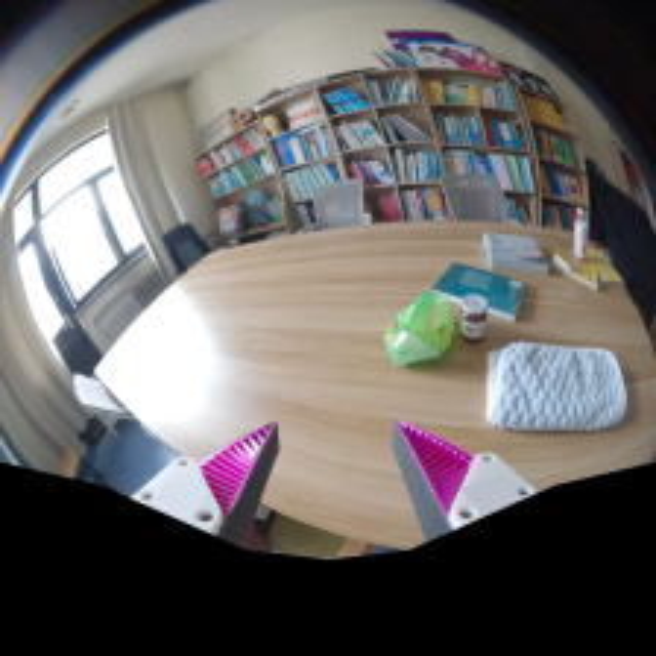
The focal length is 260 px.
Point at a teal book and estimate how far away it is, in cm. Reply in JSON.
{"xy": [481, 288], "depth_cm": 57.7}
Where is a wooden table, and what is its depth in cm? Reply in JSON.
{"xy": [279, 338], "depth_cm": 68.6}
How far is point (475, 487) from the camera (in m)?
0.071
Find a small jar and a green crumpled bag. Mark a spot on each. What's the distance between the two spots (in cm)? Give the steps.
Small jar: at (475, 314), depth ≈ 43.6 cm
Green crumpled bag: at (423, 326), depth ≈ 48.4 cm
Difference in the image plane ≈ 10.0 cm
Depth difference = 48.4 − 43.6 = 4.8 cm
Distance = √(difference in the image plane² + depth difference²) = √(10.0² + 4.8²) = 11.1 cm
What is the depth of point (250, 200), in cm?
236.8
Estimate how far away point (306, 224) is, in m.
2.318
